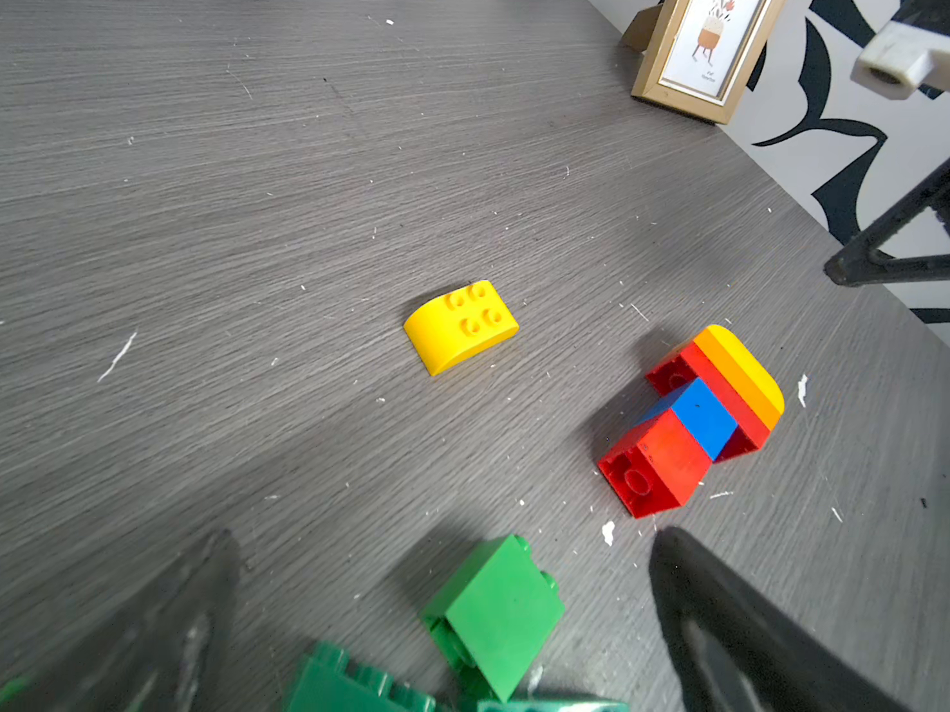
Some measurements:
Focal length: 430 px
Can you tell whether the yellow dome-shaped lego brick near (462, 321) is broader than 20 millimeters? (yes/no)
yes
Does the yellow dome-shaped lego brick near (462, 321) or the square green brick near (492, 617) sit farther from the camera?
the yellow dome-shaped lego brick
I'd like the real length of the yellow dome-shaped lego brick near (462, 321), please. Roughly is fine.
57 millimeters
